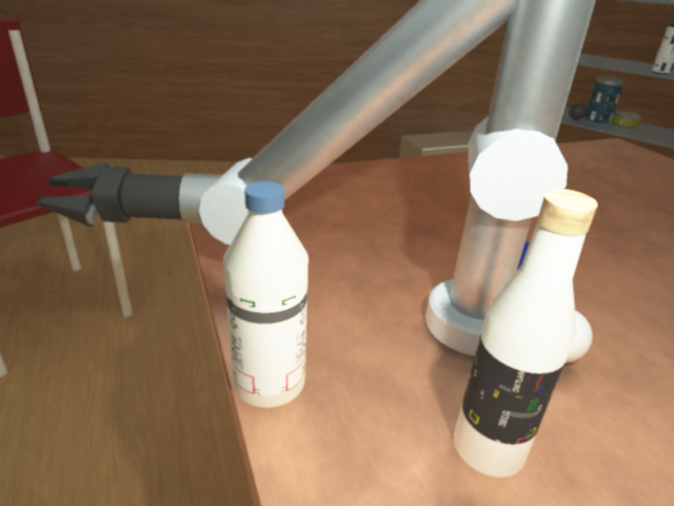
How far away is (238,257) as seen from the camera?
37.6 centimetres

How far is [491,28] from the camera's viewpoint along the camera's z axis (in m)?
0.401

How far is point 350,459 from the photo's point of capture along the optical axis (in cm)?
40.3

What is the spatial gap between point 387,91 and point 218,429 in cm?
105.9

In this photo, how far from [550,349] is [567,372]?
0.209 m

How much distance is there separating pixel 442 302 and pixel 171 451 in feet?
3.054

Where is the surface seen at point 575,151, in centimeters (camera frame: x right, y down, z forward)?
(53.3, -22.8, 111.3)

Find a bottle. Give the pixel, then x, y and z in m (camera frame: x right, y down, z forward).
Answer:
(524, 342), at (0.124, 0.059, 0.329)

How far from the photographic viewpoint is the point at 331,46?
2.537 meters

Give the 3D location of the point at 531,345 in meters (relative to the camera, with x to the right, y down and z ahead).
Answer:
(0.128, 0.061, 0.328)

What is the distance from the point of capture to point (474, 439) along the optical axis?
391mm

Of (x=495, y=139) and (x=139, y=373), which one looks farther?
(x=139, y=373)

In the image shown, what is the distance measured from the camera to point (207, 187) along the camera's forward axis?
0.562m

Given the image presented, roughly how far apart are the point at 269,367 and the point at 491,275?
9.18 inches

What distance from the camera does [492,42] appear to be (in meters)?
2.578

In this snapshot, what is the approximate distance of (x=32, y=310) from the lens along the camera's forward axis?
62.93 inches

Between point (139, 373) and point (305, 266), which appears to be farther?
point (139, 373)

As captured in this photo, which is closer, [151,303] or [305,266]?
[305,266]
